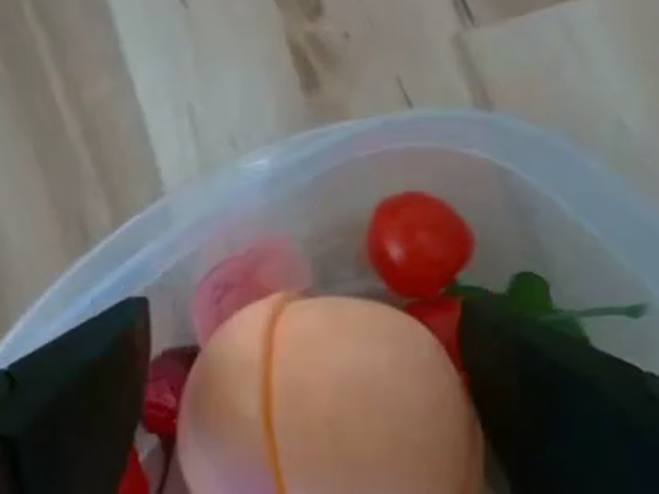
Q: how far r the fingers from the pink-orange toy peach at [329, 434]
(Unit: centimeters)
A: Approx. 2.6 centimeters.
